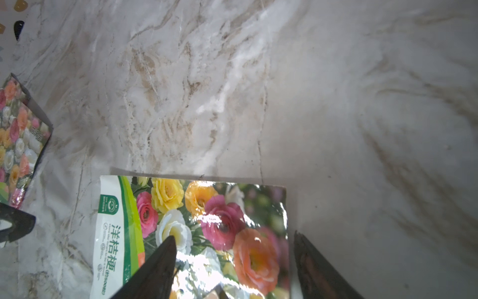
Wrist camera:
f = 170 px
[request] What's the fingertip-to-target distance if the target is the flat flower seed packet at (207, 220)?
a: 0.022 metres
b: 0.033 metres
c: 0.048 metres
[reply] b
